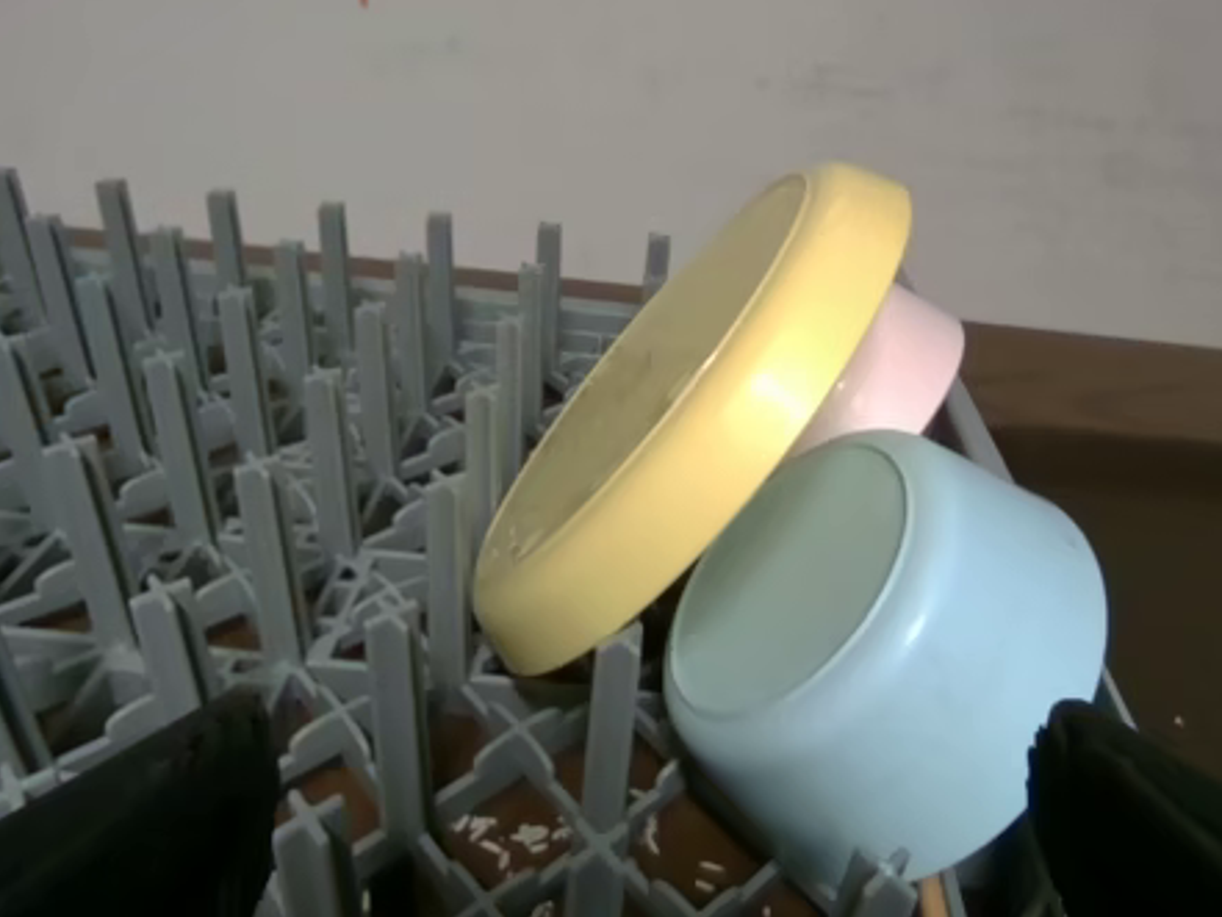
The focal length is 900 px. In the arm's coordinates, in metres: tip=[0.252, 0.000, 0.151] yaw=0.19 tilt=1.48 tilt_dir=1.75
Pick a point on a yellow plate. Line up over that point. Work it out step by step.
Yellow plate: pixel (702, 392)
Where the gripper would land: below the image
Gap right in the image ~ 0.013 m
Gap up in the image ~ 0.109 m
Image right, in the arm's axes = (cos(yaw), sin(yaw)) = (cos(0.19), sin(0.19)) = (0.982, 0.189)
Image up, in the arm's axes = (-sin(yaw), cos(yaw)) = (-0.189, 0.982)
Move = gap right * image right + gap up * image up = 0.013 * (0.982, 0.189) + 0.109 * (-0.189, 0.982) = (-0.008, 0.109) m
Target = tip + move = (0.252, 0.000) + (-0.008, 0.109) = (0.244, 0.109) m
Distance to move = sqrt((-0.008)**2 + 0.109**2) = 0.109 m
Lined up to begin with (within 0.02 m)? 0.109 >= 0.02, so no
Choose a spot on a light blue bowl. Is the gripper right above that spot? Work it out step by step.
Light blue bowl: pixel (888, 633)
Where the gripper would land: below the image
Gap right in the image ~ 0.056 m
Gap up in the image ~ 0.078 m
Image right, in the arm's axes = (cos(yaw), sin(yaw)) = (cos(0.19), sin(0.19)) = (0.982, 0.189)
Image up, in the arm's axes = (-sin(yaw), cos(yaw)) = (-0.189, 0.982)
Move = gap right * image right + gap up * image up = 0.056 * (0.982, 0.189) + 0.078 * (-0.189, 0.982) = (0.040, 0.087) m
Target = tip + move = (0.252, 0.000) + (0.040, 0.087) = (0.292, 0.087) m
Distance to move = sqrt(0.040**2 + 0.087**2) = 0.096 m
Lined up (within 0.02 m)? 0.096 >= 0.02, so no
